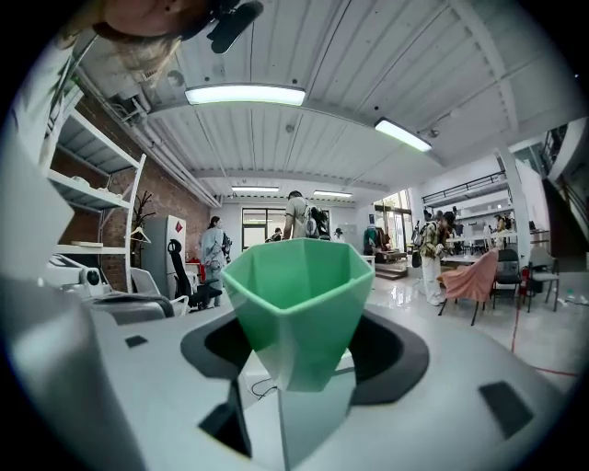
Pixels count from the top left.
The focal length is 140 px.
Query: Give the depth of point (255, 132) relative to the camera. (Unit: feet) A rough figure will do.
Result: Approx. 7 feet.
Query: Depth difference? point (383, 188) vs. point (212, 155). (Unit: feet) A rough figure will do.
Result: Approx. 5 feet.
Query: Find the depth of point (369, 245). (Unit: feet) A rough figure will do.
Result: Approx. 19 feet.
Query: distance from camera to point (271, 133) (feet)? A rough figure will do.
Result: Approx. 7 feet.
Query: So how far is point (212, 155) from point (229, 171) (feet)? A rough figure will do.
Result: Approx. 2 feet.
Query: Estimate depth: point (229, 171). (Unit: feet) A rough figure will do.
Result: Approx. 10 feet.
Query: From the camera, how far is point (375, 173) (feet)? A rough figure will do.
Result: Approx. 11 feet.
